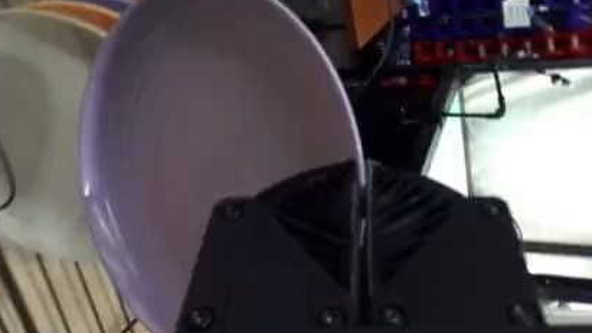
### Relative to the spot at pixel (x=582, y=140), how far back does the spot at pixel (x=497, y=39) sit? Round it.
2.1 m, approximately.

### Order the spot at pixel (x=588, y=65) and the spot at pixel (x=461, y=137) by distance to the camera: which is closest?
Closer: the spot at pixel (x=588, y=65)

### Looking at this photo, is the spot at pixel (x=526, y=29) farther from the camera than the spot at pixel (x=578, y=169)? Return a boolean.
True

